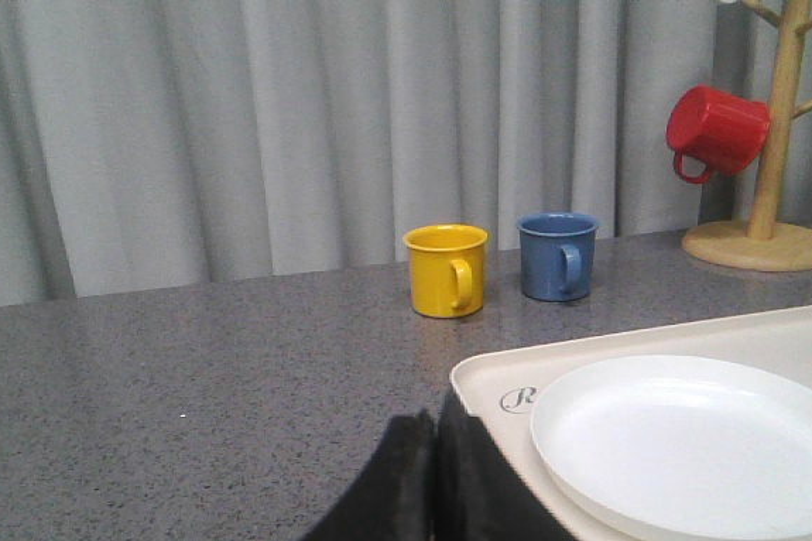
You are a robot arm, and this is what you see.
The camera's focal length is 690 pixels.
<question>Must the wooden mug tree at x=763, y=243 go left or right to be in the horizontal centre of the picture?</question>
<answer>Left.</answer>
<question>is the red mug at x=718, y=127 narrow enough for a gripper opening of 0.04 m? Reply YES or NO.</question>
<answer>NO.</answer>
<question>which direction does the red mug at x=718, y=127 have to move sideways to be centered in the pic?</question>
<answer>Left.</answer>
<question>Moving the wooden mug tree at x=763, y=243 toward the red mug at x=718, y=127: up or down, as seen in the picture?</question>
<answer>Up.</answer>
